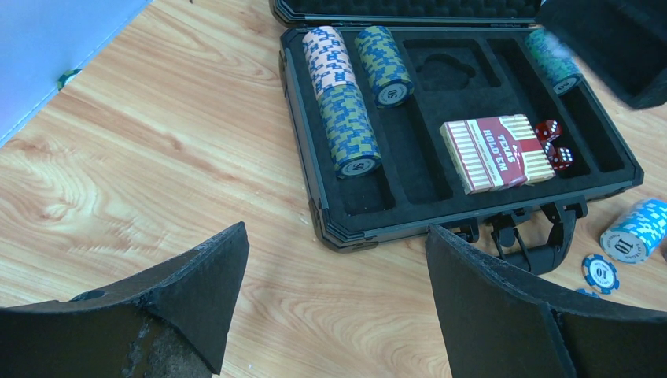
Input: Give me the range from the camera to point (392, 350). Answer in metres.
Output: 0.268 metres
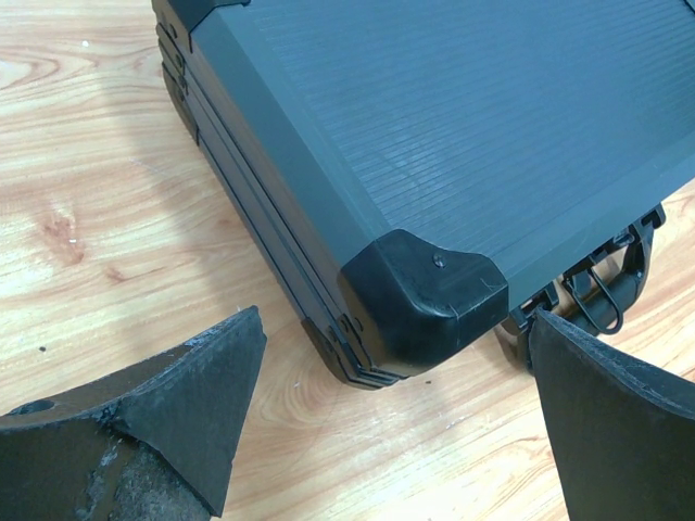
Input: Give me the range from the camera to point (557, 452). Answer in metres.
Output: 0.118 metres
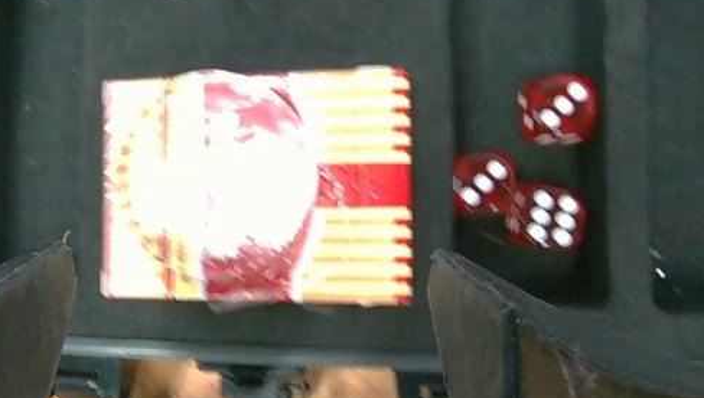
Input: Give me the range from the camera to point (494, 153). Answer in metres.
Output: 0.187 metres
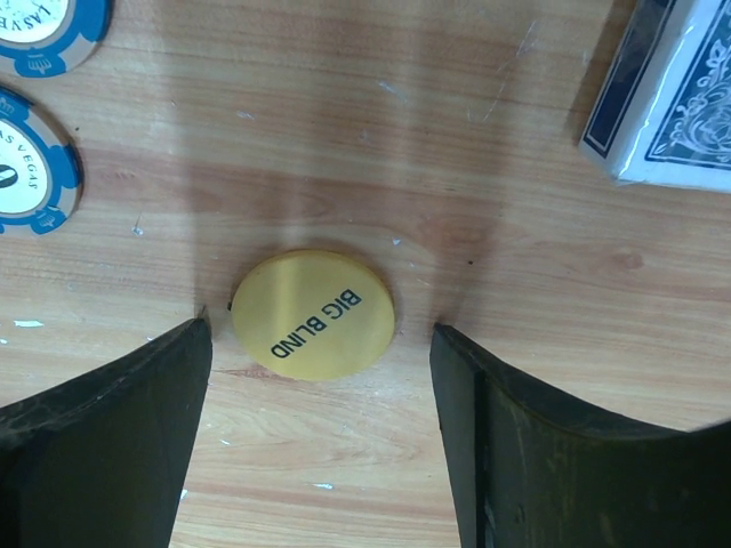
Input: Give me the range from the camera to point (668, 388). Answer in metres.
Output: 0.169 metres
